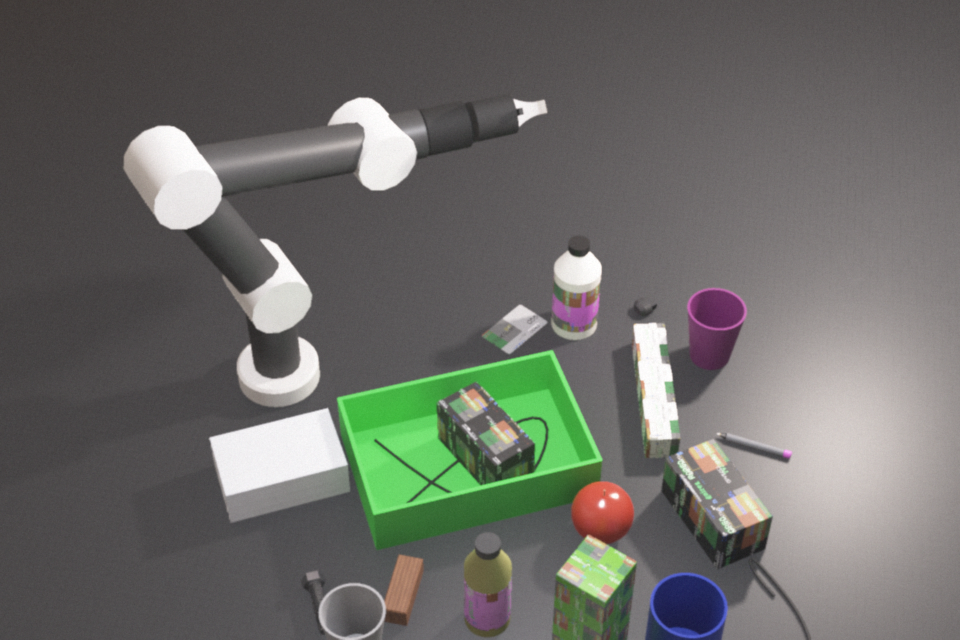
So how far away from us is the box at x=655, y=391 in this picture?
about 2.09 meters
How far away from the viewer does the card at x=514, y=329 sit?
about 2.23 meters
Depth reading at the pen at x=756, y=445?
about 2.07 meters
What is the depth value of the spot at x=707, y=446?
about 1.99 meters
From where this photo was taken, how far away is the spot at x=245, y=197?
about 2.43 meters
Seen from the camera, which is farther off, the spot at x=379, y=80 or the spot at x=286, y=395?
the spot at x=379, y=80
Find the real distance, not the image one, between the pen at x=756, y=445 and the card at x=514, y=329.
about 0.39 meters
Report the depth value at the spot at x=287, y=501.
about 1.99 meters
